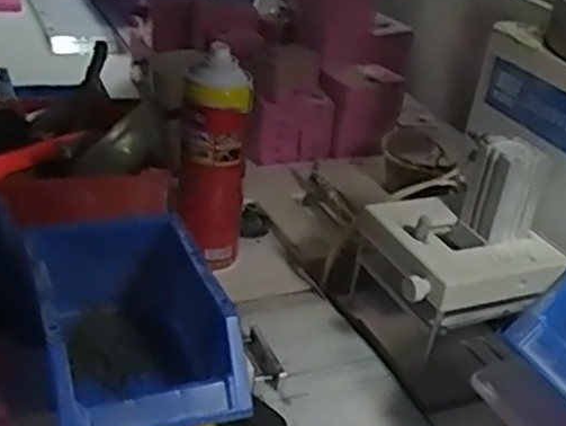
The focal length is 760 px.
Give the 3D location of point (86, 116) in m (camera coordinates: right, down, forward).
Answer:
(-0.217, -0.106, 0.842)

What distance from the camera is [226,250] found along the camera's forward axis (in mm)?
755

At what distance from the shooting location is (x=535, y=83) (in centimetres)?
66.3

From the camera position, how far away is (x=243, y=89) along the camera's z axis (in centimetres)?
69.0

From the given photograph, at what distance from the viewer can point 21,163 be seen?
0.74 m

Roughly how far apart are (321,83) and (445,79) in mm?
335

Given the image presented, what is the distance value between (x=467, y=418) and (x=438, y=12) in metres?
0.75

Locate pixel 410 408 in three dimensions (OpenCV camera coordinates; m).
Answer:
(0.102, 0.157, 0.608)

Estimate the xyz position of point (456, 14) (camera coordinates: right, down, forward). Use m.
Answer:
(0.261, -0.299, 1.160)

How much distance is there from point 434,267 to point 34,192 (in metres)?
0.36

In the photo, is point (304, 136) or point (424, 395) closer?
point (424, 395)

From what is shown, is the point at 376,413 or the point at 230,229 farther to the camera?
the point at 230,229

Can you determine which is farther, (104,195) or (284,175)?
(284,175)

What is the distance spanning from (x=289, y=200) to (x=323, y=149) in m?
0.12

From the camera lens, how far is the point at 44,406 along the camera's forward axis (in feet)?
1.61

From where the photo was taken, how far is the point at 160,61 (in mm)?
1019

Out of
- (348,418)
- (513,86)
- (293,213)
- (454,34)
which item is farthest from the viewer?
(454,34)

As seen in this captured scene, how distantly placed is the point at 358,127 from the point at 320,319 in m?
0.37

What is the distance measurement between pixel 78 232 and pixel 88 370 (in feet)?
0.33

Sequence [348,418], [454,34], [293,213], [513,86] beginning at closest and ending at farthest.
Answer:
1. [348,418]
2. [513,86]
3. [293,213]
4. [454,34]

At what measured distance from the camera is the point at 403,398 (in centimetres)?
61.5

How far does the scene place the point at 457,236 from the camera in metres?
0.65

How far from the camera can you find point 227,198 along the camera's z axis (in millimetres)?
719
